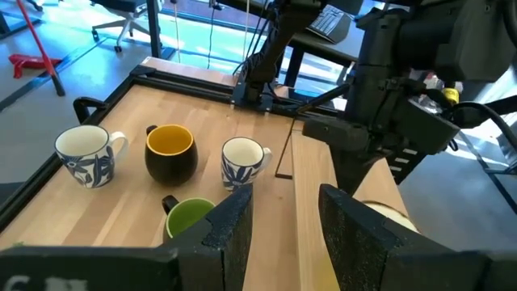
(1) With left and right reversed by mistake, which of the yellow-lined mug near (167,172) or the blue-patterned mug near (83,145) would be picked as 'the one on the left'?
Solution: the yellow-lined mug
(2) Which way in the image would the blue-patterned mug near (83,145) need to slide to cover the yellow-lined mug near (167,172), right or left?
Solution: right
